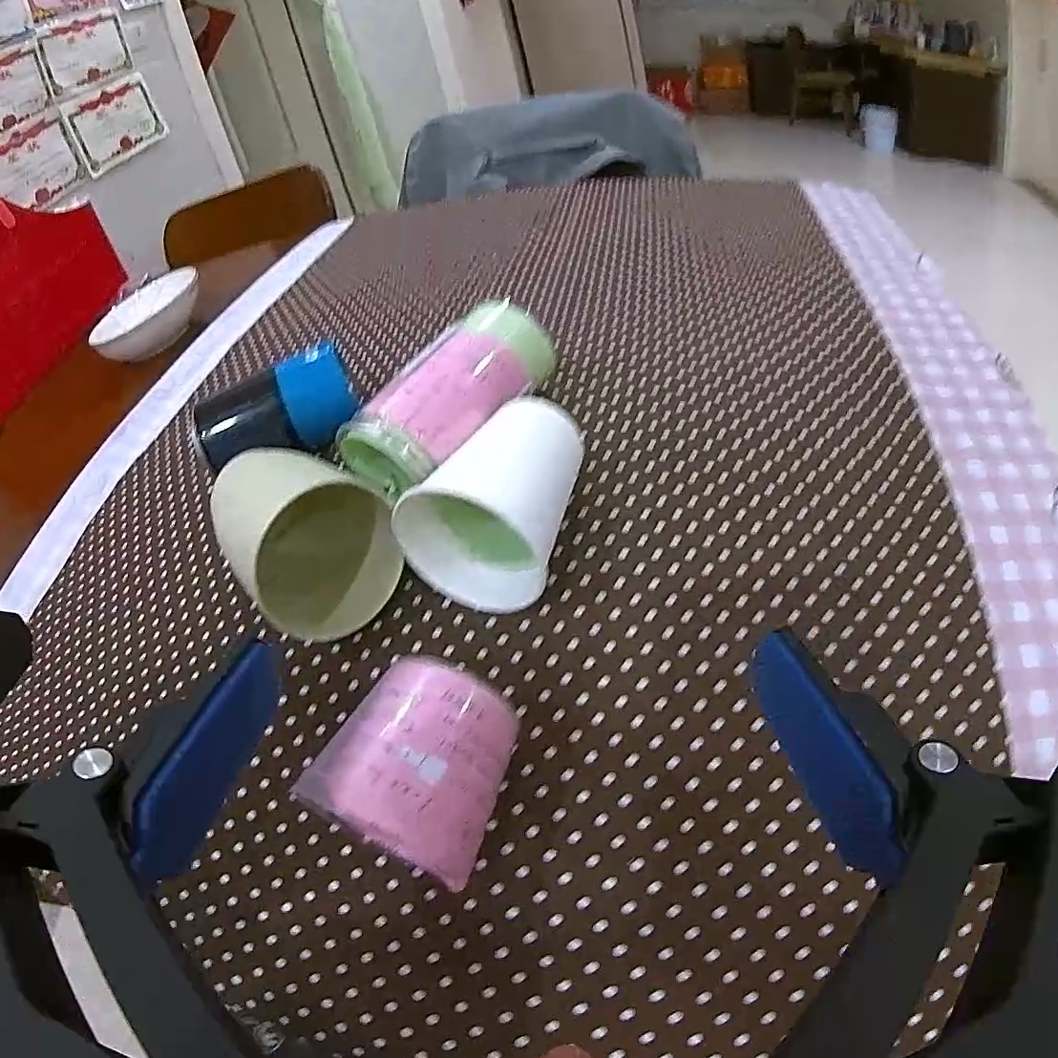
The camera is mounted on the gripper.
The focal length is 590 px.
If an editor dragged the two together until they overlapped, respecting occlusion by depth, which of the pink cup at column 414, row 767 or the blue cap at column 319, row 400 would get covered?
the blue cap
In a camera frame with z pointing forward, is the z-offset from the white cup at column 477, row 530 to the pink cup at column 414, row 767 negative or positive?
negative
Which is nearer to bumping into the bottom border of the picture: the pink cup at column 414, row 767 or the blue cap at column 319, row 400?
the pink cup
